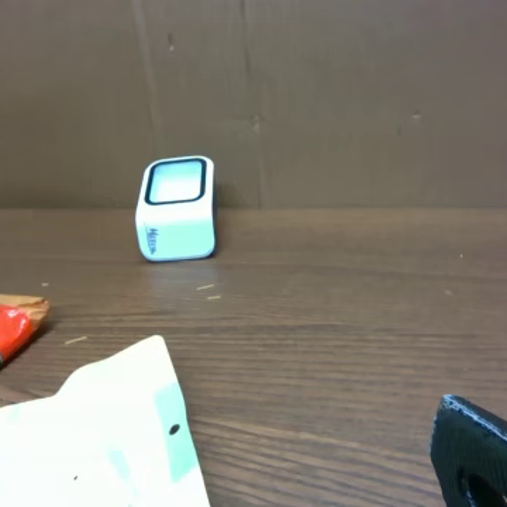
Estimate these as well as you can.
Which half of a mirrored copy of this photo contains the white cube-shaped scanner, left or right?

right

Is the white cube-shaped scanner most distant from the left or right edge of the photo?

right

